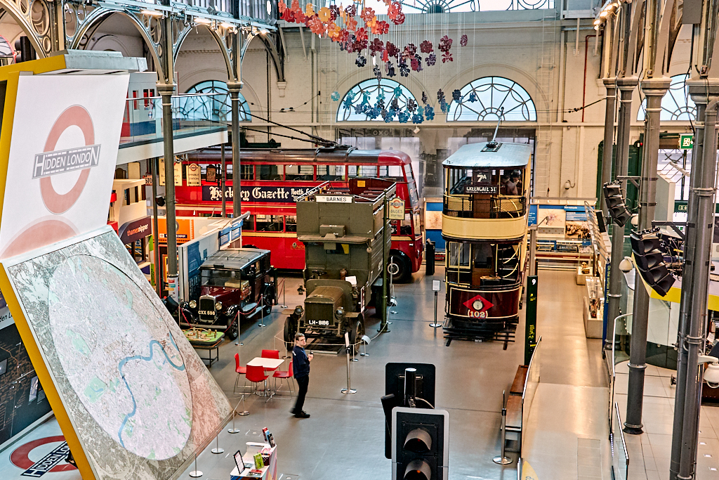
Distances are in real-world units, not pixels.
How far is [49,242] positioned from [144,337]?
200 centimetres

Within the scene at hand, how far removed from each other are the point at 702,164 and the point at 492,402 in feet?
25.2

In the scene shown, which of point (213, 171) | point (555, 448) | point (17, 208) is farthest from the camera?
point (213, 171)

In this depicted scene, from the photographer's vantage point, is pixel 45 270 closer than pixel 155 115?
Yes

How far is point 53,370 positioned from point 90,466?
1.23 metres

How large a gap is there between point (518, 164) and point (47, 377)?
13.2 m

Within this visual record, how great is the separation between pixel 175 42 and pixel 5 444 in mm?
12981

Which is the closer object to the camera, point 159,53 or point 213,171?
point 159,53

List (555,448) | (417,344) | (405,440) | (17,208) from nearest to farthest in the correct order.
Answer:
(405,440) < (17,208) < (555,448) < (417,344)

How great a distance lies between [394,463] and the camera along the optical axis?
718 cm

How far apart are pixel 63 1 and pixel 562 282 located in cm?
1609

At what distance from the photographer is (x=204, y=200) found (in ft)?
90.8

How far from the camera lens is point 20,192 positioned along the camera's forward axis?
1062 centimetres

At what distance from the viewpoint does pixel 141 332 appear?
12.6m

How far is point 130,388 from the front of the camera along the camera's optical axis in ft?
38.1

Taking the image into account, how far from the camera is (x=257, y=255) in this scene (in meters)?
21.3

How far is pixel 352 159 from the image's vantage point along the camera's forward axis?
26538 mm

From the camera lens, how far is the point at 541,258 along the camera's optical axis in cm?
2910

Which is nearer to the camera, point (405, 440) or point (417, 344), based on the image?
point (405, 440)

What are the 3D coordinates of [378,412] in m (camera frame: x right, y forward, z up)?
(0.31, 15.09, -2.92)

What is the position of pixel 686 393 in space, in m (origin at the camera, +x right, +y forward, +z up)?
(3.22, 9.25, -1.54)

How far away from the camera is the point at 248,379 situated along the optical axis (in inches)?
602

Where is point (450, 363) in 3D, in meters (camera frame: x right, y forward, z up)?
(1.80, 18.20, -2.50)
